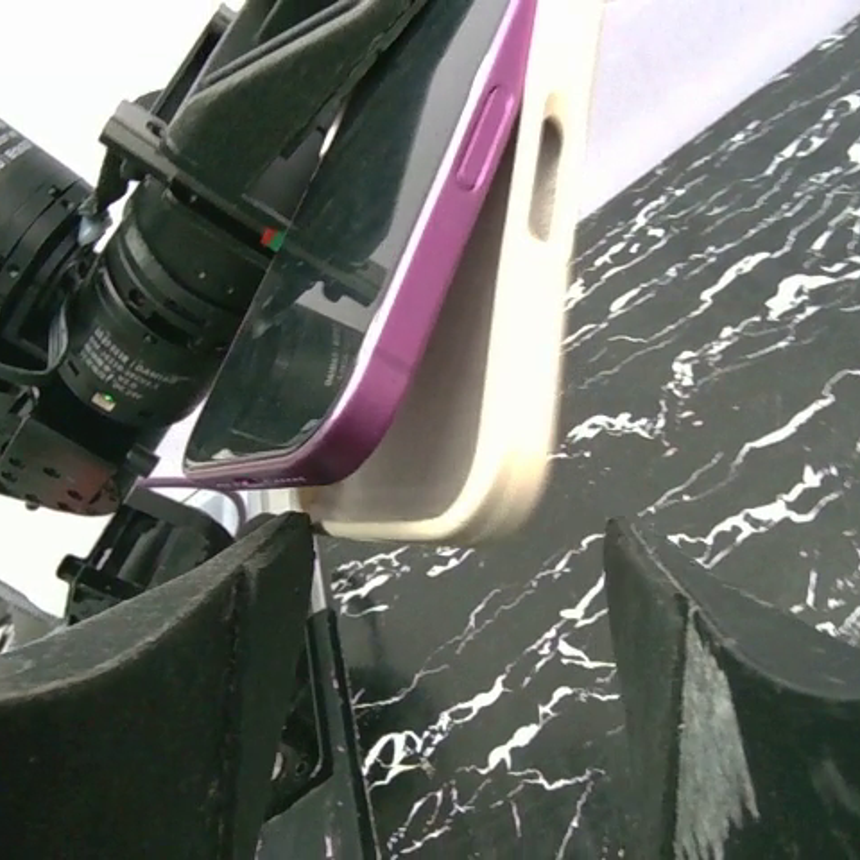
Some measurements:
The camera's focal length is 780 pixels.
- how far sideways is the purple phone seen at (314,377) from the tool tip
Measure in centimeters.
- Left by 1.9cm
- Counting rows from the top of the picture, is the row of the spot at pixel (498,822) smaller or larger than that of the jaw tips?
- Larger
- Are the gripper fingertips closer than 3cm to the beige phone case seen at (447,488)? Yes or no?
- No
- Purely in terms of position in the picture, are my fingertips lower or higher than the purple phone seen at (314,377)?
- Lower
